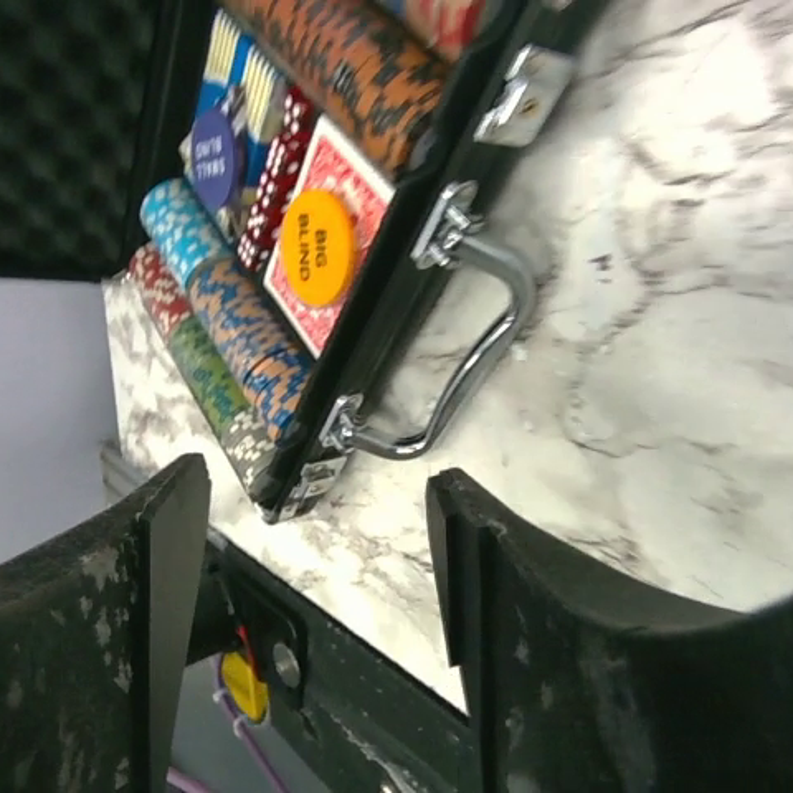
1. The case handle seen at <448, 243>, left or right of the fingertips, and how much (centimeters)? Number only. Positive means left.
-4.1
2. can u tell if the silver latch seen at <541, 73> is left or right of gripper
right
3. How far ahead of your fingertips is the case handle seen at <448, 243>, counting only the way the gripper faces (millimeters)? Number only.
100
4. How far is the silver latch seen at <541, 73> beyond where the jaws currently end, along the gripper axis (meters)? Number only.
0.111
